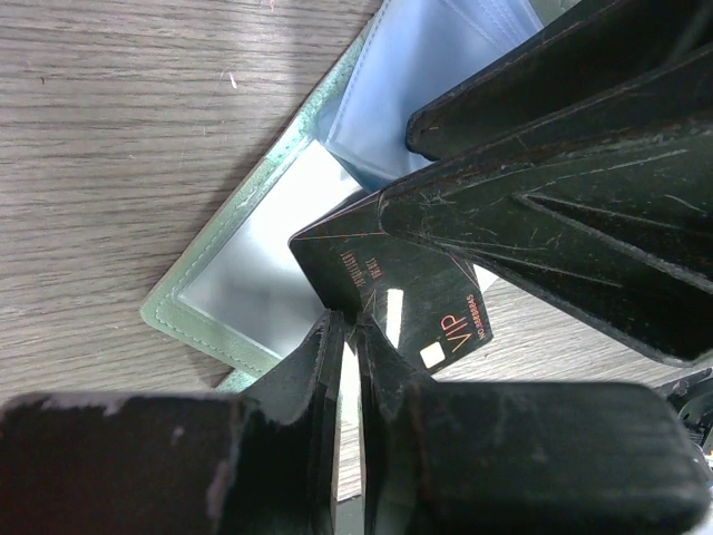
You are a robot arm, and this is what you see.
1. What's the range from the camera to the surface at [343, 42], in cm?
around 12.2 cm
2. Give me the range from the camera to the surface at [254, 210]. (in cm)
around 12.9 cm
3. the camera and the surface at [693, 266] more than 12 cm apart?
no
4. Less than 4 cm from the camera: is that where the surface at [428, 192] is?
no
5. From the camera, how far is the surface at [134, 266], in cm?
around 12.3 cm
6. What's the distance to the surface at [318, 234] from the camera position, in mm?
around 135 mm
